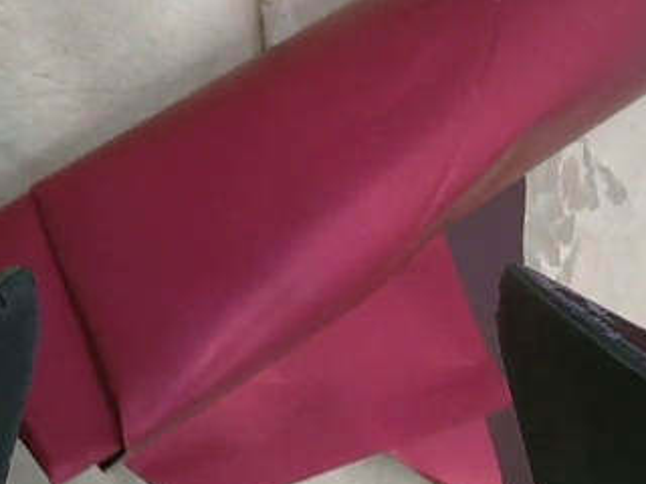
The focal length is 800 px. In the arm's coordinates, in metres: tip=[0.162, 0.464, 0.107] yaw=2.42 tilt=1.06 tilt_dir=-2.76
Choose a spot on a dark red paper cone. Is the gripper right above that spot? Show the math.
Dark red paper cone: pixel (247, 236)
Going straight down, the gripper lands at: (140, 266)
Gap right in the image ≈ 0.025 m
Gap up in the image ≈ 0.007 m
Image right, in the arm's axes = (cos(yaw), sin(yaw)) = (cos(2.42), sin(2.42)) = (-0.751, 0.661)
Image up, in the arm's axes = (-sin(yaw), cos(yaw)) = (-0.661, -0.751)
Move = gap right * image right + gap up * image up = 0.025 * (-0.751, 0.661) + 0.007 * (-0.661, -0.751) = (-0.023, 0.011) m
Goal = tip + move = (0.162, 0.464) + (-0.023, 0.011) = (0.139, 0.475) m
Distance to move = sqrt((-0.023)^2 + 0.011^2) = 0.025 m
Lined up (within 0.02 m)? 0.025 >= 0.02, so no
